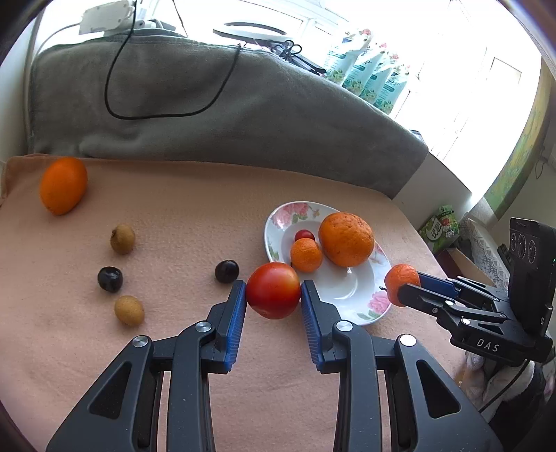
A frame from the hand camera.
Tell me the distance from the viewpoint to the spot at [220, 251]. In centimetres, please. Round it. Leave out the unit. 22
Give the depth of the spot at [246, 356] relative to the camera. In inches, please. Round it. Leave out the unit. 6
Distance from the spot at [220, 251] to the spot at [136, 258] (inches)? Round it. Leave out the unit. 4
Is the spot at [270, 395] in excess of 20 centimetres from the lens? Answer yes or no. No.
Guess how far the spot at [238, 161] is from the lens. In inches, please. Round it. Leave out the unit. 12
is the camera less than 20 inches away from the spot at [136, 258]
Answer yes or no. Yes.
